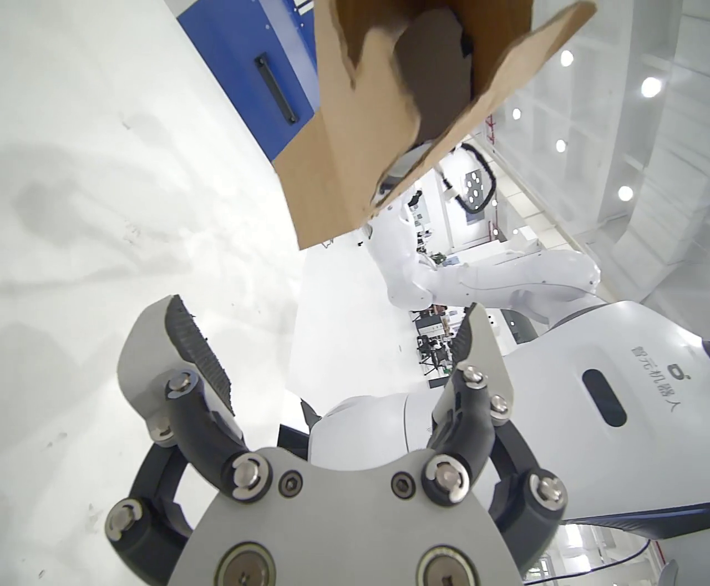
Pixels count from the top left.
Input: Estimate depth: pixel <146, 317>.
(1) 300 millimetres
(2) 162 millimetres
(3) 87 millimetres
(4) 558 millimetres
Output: 3
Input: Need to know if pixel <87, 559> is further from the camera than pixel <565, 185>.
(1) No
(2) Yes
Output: 1
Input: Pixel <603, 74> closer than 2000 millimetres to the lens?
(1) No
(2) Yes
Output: 1
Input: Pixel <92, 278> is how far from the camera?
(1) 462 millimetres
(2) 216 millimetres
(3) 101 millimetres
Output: 2
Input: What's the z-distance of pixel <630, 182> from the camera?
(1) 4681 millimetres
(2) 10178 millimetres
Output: 1
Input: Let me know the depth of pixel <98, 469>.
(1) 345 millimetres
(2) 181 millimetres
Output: 2
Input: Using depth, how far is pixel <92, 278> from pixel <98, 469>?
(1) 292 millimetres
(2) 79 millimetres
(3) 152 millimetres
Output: 3
